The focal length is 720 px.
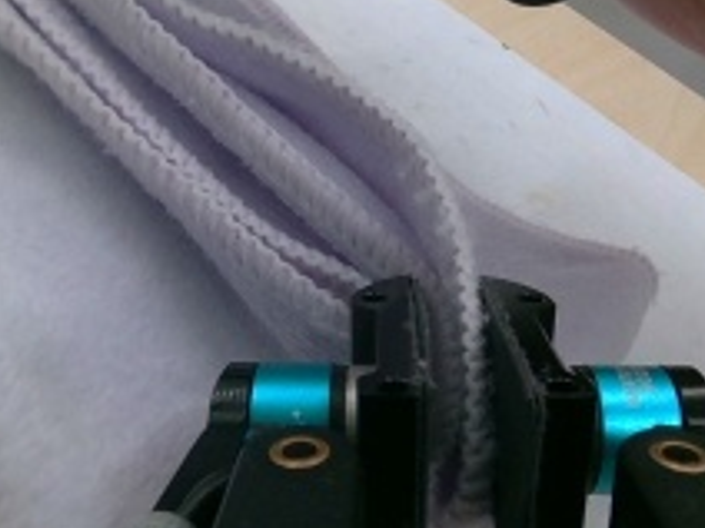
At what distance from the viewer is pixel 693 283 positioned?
24.3cm

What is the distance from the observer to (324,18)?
0.282 metres

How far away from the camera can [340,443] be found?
2.76 inches

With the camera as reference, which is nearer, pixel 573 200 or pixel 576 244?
pixel 576 244

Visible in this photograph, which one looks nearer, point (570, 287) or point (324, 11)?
point (570, 287)

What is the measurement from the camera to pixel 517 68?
29.9cm

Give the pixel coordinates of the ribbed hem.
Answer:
[463, 390]

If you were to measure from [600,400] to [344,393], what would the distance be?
0.029 m

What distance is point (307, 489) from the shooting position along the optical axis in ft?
0.209

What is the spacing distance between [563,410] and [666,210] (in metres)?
0.216

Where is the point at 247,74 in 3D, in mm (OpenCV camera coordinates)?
(-19, -35, 138)

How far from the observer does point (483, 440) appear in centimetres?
9.1

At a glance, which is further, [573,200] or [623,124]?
[623,124]

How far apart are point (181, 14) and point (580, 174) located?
0.172m

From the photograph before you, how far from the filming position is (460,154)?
0.252 m

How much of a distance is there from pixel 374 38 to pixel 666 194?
127mm

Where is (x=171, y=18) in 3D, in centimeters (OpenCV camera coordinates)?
(-3.3, -4.6, 13.8)

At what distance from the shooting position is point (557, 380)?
0.078 m
